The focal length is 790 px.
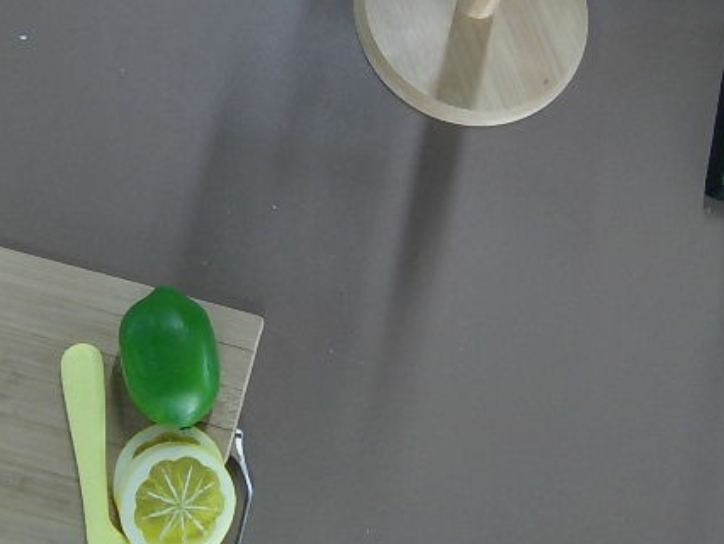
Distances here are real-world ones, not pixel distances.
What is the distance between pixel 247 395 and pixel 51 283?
124 mm

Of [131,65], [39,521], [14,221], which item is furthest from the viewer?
[131,65]

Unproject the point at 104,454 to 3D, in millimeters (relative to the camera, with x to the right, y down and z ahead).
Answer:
(-134, 95, 400)

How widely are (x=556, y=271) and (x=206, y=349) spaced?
222 millimetres

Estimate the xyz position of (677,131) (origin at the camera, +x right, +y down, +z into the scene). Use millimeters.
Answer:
(202, -90, 521)

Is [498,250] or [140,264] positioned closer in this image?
[140,264]

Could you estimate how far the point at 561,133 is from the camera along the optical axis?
1.666 feet

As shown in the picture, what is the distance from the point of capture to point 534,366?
0.470 metres

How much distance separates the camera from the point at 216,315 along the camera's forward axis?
43.2 cm

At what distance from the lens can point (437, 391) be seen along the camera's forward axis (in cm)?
45.7

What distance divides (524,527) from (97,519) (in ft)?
0.768

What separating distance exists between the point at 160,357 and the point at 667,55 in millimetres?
383

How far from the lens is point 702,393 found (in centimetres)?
48.4

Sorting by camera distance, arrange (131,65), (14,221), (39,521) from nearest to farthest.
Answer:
(39,521) < (14,221) < (131,65)

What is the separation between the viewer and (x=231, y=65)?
0.484 metres

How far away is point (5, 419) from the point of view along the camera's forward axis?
15.86 inches

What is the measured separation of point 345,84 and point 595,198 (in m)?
0.171

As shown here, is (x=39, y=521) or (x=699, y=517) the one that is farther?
(x=699, y=517)

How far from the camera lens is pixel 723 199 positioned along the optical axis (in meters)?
0.514

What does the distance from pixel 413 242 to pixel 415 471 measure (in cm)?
13.5

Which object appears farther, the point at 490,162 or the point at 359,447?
the point at 490,162

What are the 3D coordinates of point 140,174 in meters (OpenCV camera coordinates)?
(-0.131, -0.058, 0.459)

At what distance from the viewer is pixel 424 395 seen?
45.5 cm
